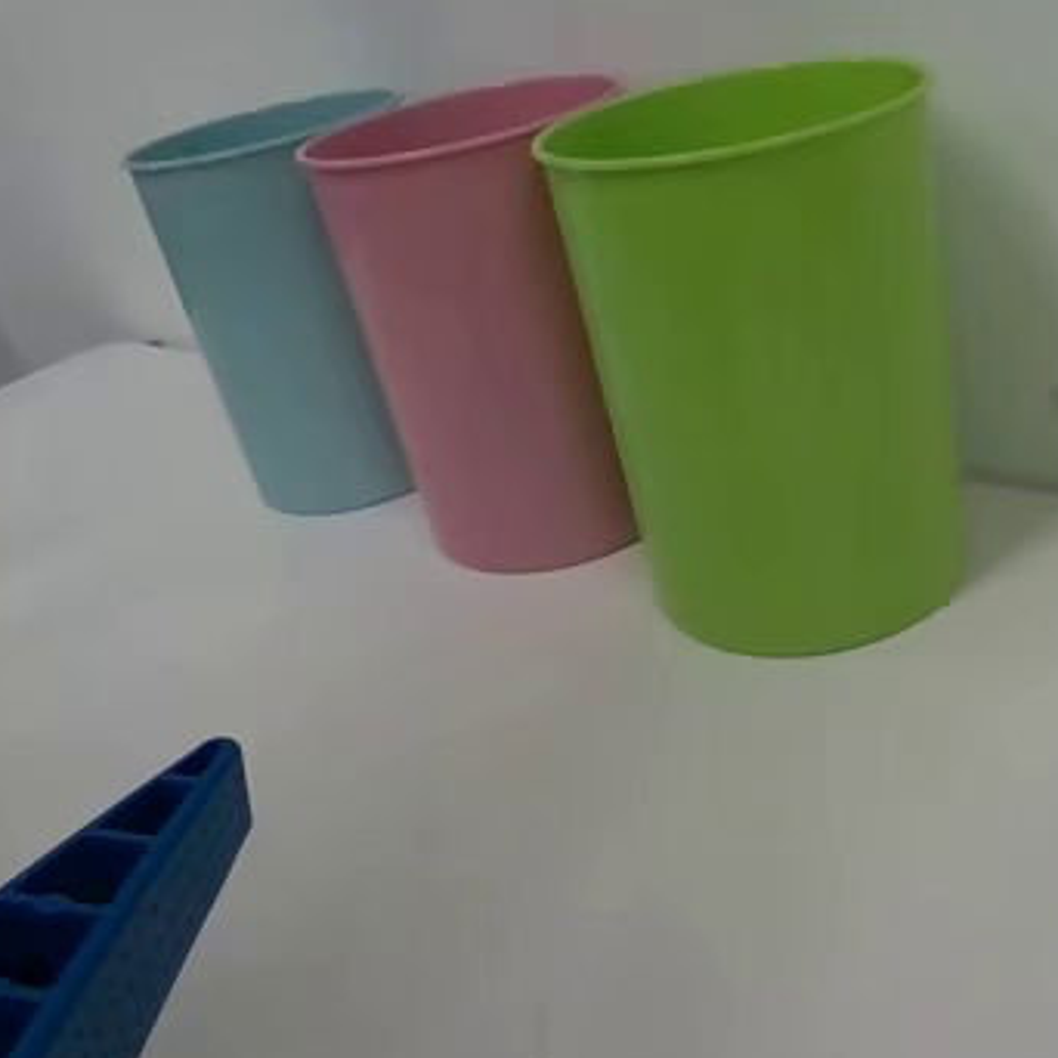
Prompt: Grasp planning: width of the lime green cup? Round it. Use a full sentence.
Response: From the image, the width of the lime green cup is estimated at 15 cm.

Prompt: Distance from camera: which is greater, the lime green cup or the light blue bin located at [267, 301]? Use a full sentence.
Response: Ranking the lime green cup and the light blue bin located at [267, 301] by depth, the farther comes out as the light blue bin.

Prompt: Can you estimate how long the lime green cup is? Round it. Use a full sentence.
Response: Measured along its longest side, the lime green cup is about 27 cm.

Prompt: How far back from the lens is the pink bin located at [484, 326]? Round it. Use a full sentence.
Response: The range from the camera to the pink bin located at [484, 326] is 58 cm.

